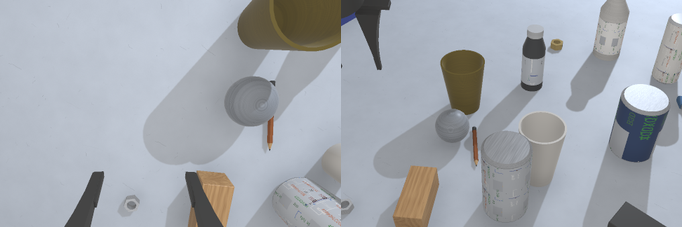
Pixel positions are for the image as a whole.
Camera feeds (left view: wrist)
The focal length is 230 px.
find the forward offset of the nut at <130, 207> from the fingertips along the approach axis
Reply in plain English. The nut at <130, 207> is 12.4 cm ahead.
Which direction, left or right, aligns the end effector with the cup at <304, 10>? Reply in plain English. Looks like right.
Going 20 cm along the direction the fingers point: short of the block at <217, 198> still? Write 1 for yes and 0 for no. 0
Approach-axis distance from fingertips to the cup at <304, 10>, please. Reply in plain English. 14.8 cm ahead.
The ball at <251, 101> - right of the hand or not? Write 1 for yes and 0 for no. 1
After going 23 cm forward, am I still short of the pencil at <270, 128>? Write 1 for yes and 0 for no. 0
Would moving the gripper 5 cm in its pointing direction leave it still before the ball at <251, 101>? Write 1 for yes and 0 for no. 1
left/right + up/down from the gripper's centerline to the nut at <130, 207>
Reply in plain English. 2.2 cm left and 15.8 cm down should do it.
